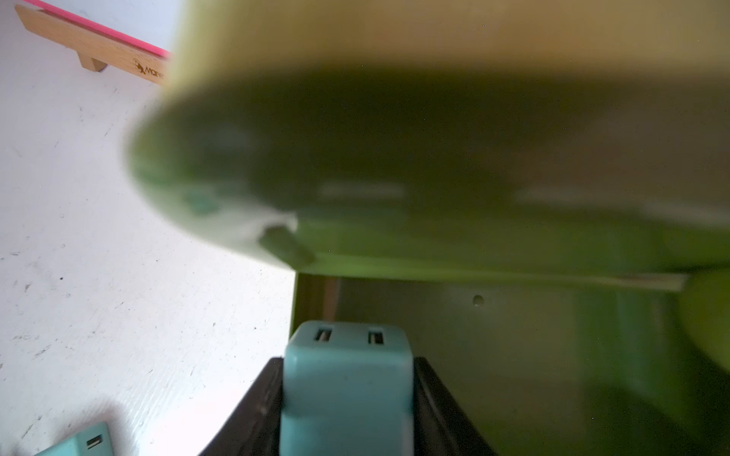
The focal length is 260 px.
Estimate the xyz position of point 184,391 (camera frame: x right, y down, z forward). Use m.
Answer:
(-0.137, 0.123, 0.206)

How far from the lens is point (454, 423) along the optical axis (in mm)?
65

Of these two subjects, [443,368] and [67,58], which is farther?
[67,58]

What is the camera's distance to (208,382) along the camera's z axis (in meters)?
0.208

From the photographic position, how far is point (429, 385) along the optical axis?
7.8 cm

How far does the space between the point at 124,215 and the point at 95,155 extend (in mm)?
74

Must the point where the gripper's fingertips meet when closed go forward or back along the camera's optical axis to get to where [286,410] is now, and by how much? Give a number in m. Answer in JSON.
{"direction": "back", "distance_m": 0.019}

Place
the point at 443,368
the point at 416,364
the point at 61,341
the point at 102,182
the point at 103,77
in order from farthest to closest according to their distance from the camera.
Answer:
the point at 103,77 → the point at 102,182 → the point at 61,341 → the point at 443,368 → the point at 416,364

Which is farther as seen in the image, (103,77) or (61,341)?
(103,77)

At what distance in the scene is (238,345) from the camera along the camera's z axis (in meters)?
0.215

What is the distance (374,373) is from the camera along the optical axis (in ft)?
0.247

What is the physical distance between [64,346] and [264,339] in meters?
0.167

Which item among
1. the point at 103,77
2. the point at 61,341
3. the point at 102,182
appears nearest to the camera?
the point at 61,341

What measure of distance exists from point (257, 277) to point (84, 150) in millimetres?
222

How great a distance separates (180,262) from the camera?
23.2 centimetres

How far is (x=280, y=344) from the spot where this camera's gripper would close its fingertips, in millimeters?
141

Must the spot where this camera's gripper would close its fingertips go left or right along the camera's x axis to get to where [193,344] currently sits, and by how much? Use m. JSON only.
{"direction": "left", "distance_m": 0.135}

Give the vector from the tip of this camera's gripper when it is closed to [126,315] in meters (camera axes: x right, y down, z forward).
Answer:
(-0.197, 0.020, 0.125)

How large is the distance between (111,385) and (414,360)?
25.9 cm

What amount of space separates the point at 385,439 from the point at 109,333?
261 mm

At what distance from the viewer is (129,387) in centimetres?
20.7

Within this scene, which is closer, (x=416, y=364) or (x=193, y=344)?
(x=416, y=364)

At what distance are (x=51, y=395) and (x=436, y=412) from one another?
0.309 meters

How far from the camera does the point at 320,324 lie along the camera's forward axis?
0.091 meters

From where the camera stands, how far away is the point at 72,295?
224 millimetres

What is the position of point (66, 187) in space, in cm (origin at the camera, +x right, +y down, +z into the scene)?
(-28.1, -3.6, 24.9)

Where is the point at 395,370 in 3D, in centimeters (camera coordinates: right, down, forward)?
(1.2, 3.9, 7.6)
